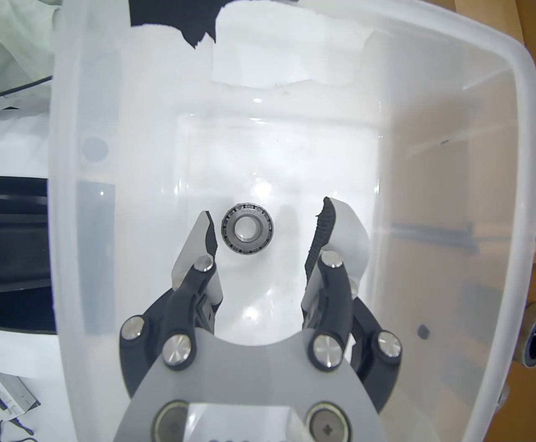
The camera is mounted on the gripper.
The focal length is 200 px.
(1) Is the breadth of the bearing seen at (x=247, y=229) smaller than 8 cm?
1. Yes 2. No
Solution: 1
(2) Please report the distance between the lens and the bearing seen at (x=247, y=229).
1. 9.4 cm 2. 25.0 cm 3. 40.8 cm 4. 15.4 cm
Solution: 4
